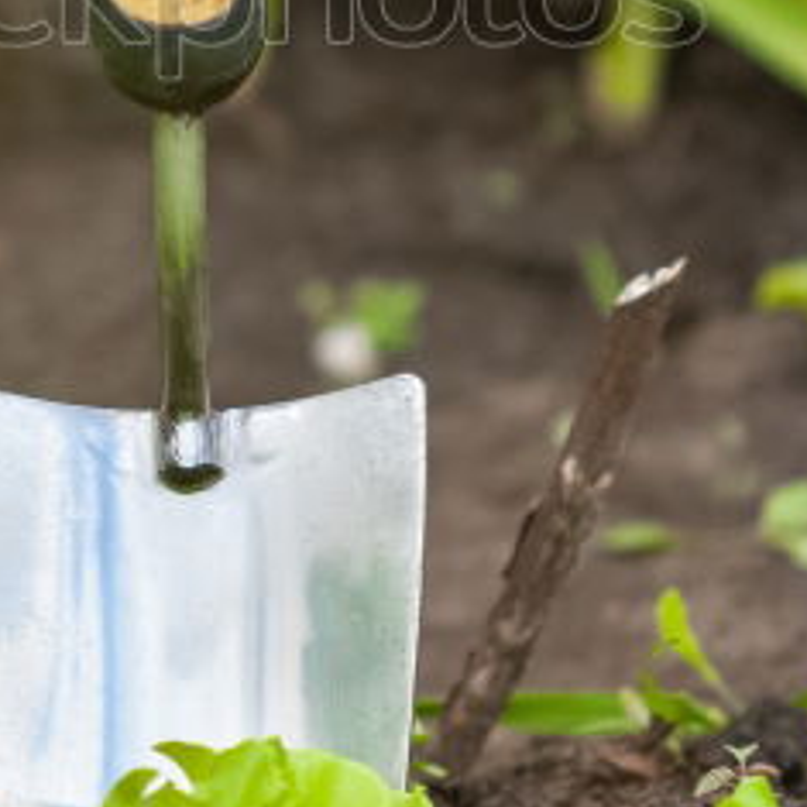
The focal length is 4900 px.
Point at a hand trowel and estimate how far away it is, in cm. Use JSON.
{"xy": [176, 489], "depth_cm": 97.5}
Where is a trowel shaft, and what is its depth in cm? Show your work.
Position in the image: (183, 297)
Edges: (176, 115), (190, 489)
Span in pixels = √((190 - 176)² + (489 - 115)²) = 374 px
Real span ≈ 7.3 cm
Depth = focal length × real span / span in pixels = 4900 × 7.3 / 374 = 95.6 cm
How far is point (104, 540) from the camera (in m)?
0.97
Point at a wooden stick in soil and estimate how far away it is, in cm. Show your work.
Position in the image: (554, 520)
Edges: (451, 774), (671, 259)
Span in pixels = √((671 - 451)² + (774 - 259)²) = 560 px
Real span ≈ 11.0 cm
Depth = focal length × real span / span in pixels = 4900 × 11.0 / 560 = 96.2 cm
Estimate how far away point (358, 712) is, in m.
0.95
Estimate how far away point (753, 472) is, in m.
1.21
